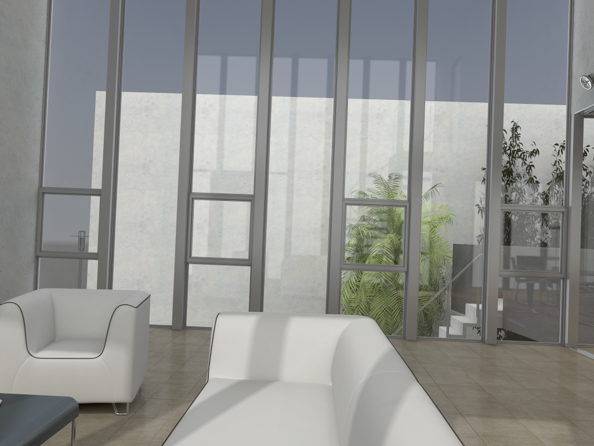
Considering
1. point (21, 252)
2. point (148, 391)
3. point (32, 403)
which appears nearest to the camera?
point (32, 403)

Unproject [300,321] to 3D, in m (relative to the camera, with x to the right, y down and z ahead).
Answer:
(0.02, 0.56, 2.92)

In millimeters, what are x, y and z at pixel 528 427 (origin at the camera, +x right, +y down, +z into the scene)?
(1484, 1310, 3295)

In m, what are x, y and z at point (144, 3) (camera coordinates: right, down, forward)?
(-1.86, -2.67, 6.25)

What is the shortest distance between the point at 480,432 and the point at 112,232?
4642mm

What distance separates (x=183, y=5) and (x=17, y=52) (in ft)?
6.39

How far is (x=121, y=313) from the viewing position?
3206mm

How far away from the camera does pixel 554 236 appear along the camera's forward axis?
602 centimetres

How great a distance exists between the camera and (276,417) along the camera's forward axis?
2210 millimetres

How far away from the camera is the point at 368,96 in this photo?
6.13 meters

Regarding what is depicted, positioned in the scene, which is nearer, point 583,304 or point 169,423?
point 169,423

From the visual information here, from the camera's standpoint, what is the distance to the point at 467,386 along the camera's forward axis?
417 centimetres

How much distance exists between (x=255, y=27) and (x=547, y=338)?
16.6 ft

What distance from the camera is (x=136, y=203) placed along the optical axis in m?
6.20

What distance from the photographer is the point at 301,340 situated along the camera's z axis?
287 cm

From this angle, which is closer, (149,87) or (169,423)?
(169,423)

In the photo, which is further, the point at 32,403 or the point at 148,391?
the point at 148,391

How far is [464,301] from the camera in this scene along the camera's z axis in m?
6.04

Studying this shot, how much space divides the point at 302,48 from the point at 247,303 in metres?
3.12

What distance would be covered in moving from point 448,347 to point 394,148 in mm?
2355

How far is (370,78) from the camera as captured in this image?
20.1ft

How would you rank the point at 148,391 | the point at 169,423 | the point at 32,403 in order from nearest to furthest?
the point at 32,403, the point at 169,423, the point at 148,391

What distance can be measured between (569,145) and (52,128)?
617cm
